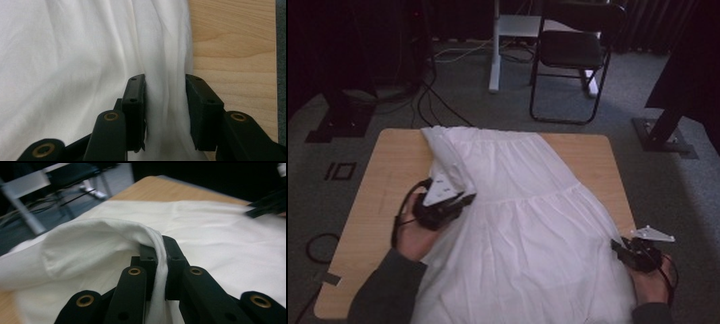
the point at (245, 120) further from lens than the cloth near (166, 106) Answer: No
Tell me the distance from the viewpoint to the point at (124, 45). Answer: I'd estimate 12.8 centimetres.
From the camera, how far is the point at (152, 72)? Answer: 10.2 centimetres or so.
Who's farther from the camera here, the point at (104, 132) or the point at (262, 4)? Answer: I'd go with the point at (262, 4).
I want to know how far the point at (51, 34) is from the camera. Answer: Depth: 13.6 centimetres.
What's the as-the-crow-flies distance from the cloth near (166, 106) to the point at (124, 45)? Answer: They're about 5.8 centimetres apart.
Estimate how far from the lens the point at (280, 81) is. Answer: Roughly 74.4 centimetres.
Distance between the point at (280, 81) and the point at (104, 132) please Answer: My estimate is 92.2 centimetres.
